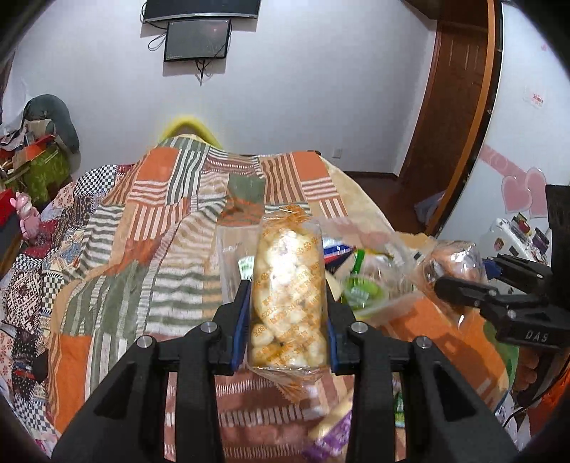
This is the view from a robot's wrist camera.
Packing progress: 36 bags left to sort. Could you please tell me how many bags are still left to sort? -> There are 36 bags left to sort.
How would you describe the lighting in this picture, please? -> Bright and fairly even
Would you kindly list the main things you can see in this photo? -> I can see black robot grippers, clear bags of round pale pieces, a clear box of packets, striped patchwork fabric, a pink soft toy, a brown door and pink heart decorations on the wall.
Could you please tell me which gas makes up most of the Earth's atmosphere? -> Nitrogen makes up most of the Earth's atmosphere.
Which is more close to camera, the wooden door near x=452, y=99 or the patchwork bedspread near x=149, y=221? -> patchwork bedspread
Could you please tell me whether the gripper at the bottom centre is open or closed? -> It is partly closed, with its blue-tipped fingers on either side of a clear bag.
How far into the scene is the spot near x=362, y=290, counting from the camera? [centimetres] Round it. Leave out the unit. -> 22
